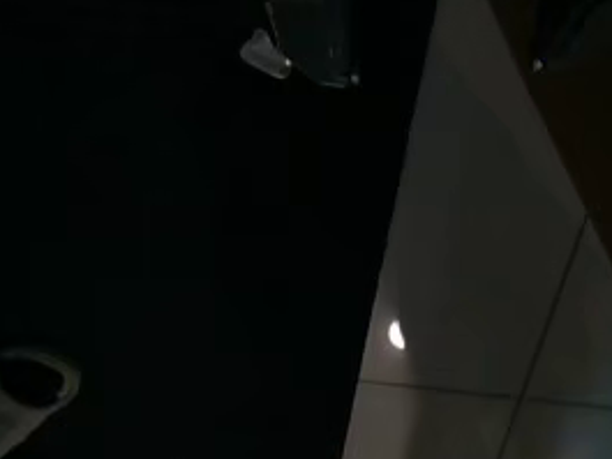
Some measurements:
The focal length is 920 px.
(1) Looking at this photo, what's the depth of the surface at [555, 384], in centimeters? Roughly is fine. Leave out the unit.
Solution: 105
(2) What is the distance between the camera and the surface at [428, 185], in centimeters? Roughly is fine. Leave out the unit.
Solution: 89
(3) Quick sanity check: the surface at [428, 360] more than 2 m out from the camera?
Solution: Nope.
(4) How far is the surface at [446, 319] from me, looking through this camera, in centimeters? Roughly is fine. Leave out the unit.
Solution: 99
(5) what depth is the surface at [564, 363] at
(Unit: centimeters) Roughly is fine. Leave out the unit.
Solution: 103
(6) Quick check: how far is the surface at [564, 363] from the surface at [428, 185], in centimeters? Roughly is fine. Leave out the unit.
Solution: 29
